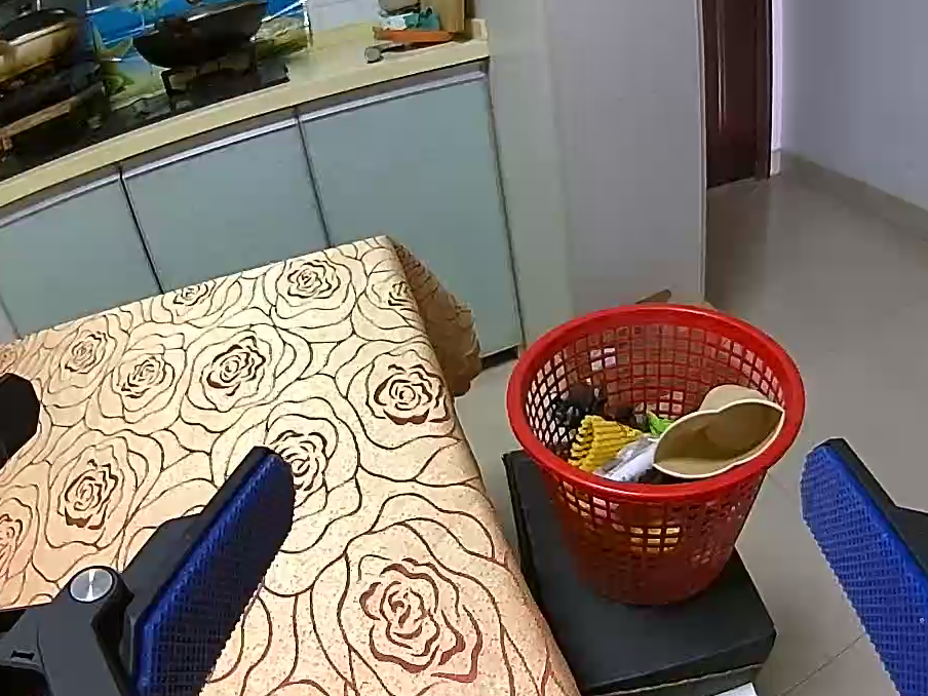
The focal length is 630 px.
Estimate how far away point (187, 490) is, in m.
0.357
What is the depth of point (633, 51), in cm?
102.6
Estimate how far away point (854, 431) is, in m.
1.214
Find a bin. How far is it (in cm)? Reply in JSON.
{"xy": [657, 454], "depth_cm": 41.2}
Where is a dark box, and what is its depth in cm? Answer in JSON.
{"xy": [647, 631], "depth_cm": 43.7}
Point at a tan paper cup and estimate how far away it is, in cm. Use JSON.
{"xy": [720, 433], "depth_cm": 41.5}
